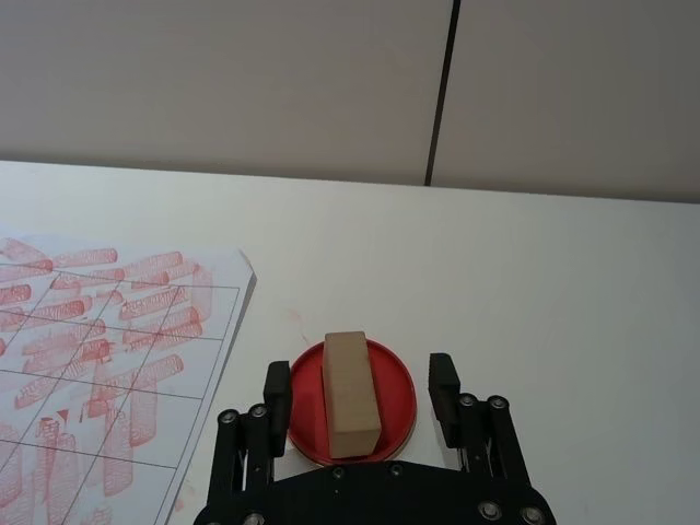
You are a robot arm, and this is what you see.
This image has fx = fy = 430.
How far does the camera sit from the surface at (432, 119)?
28.7 centimetres
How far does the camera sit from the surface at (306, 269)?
27.1 centimetres
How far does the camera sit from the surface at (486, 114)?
28.0 centimetres
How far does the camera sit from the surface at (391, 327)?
24.6 centimetres
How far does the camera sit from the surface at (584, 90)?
26.1 centimetres
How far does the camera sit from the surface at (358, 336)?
18.8 centimetres
